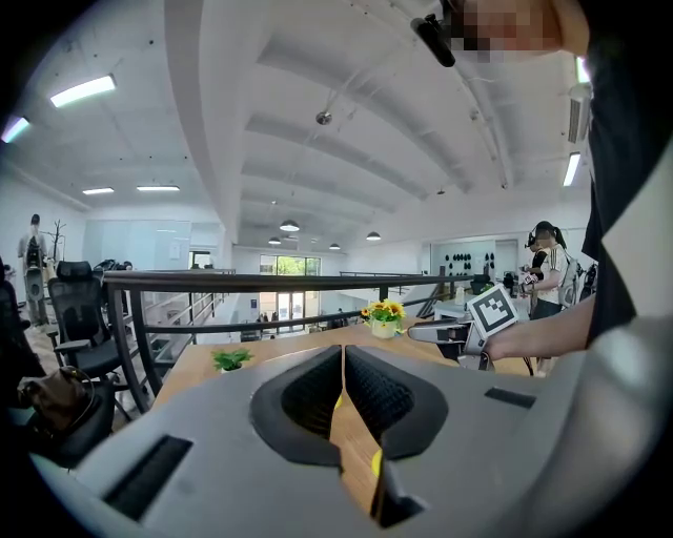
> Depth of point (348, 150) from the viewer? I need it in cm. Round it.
313 cm
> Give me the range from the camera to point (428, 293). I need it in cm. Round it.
423 cm
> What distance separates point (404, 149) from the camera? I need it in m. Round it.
2.90 m
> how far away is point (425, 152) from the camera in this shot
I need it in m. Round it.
2.55 m
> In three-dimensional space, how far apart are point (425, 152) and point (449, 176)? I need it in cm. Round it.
114 cm
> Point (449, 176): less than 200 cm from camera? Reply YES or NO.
NO
